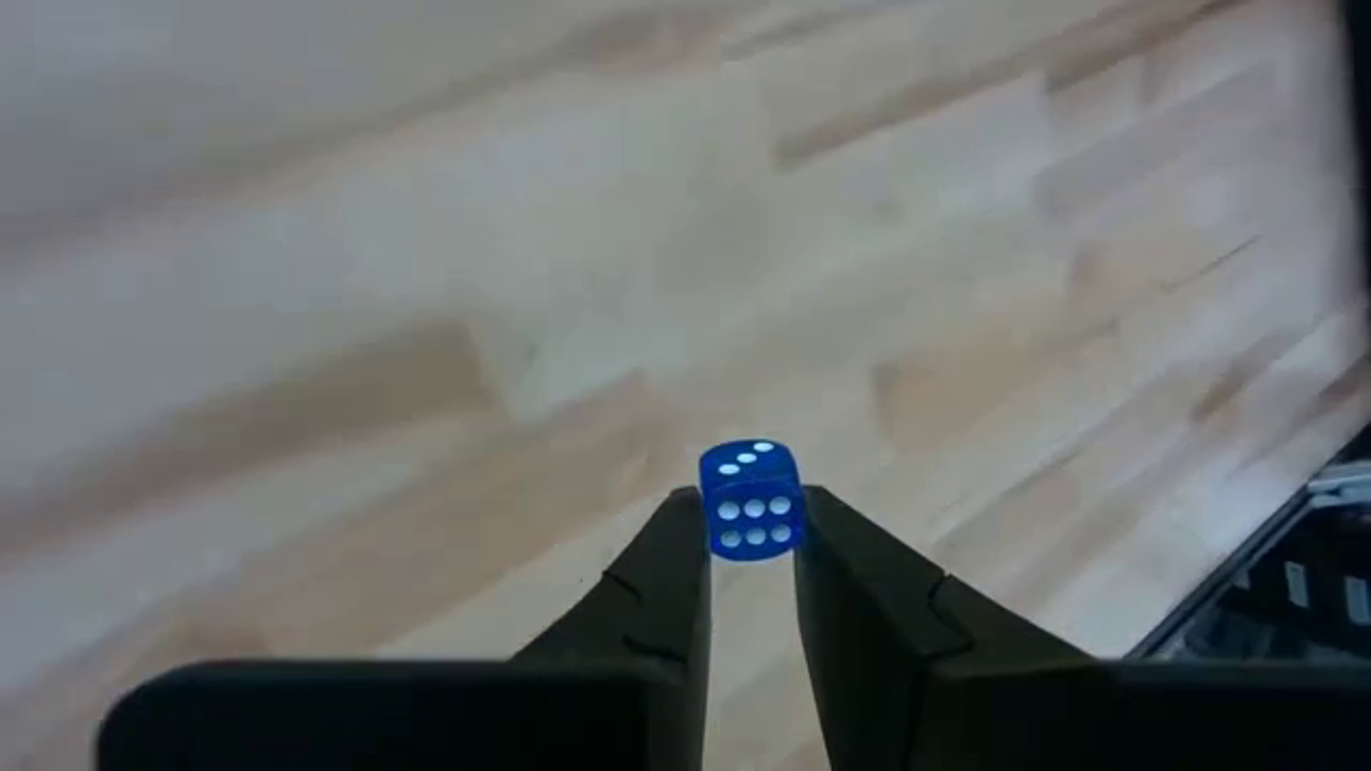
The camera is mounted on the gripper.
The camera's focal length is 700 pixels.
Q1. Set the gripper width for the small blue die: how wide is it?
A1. Best guess: 1.5 centimetres.

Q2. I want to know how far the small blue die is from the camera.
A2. Somewhere near 9.9 centimetres.

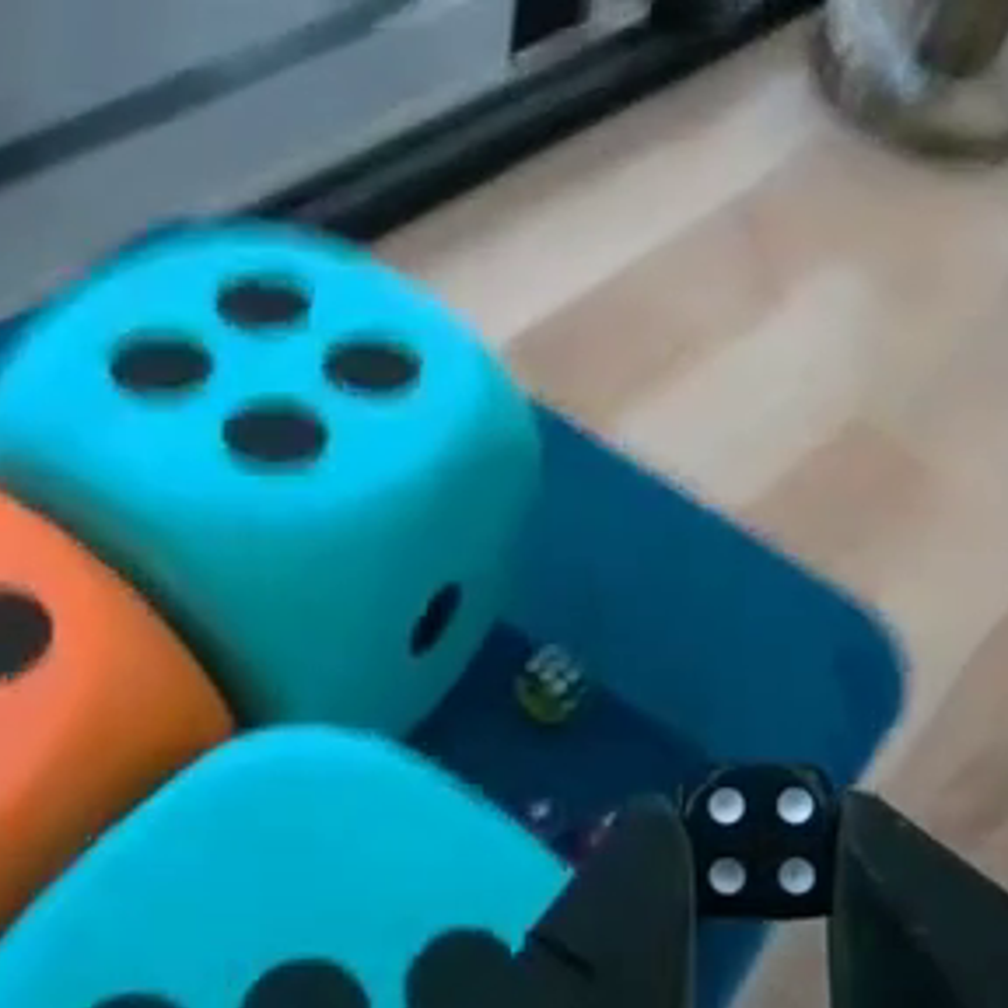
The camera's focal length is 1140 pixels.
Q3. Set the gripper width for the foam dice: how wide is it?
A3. Best guess: 10.0 centimetres.

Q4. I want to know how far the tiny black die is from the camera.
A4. Somewhere near 10.1 centimetres.

